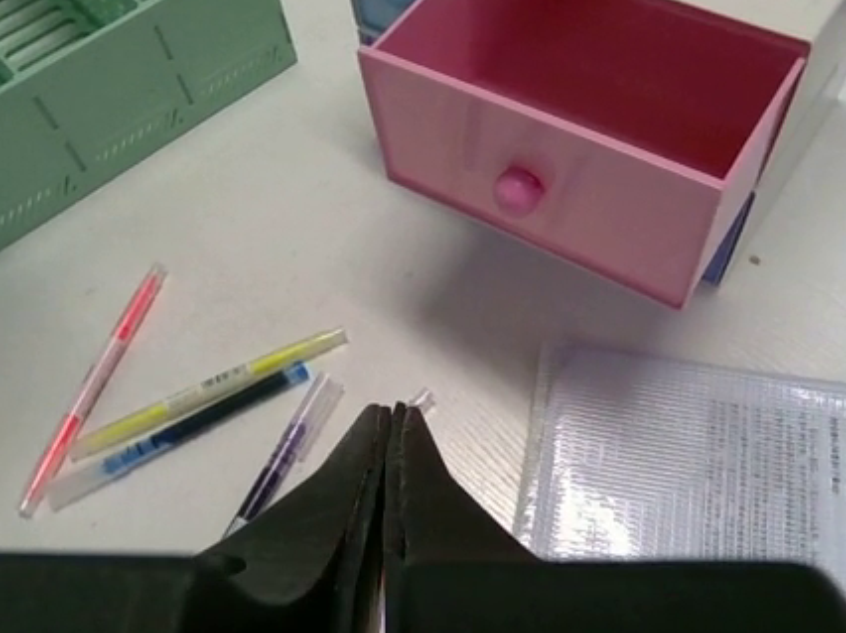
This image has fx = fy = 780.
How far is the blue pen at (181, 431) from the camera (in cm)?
38.6
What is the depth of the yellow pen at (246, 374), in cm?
40.0
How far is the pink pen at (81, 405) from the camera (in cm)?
41.7
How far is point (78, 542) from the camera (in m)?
0.37
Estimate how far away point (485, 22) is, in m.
0.36
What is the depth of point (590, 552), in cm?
34.5
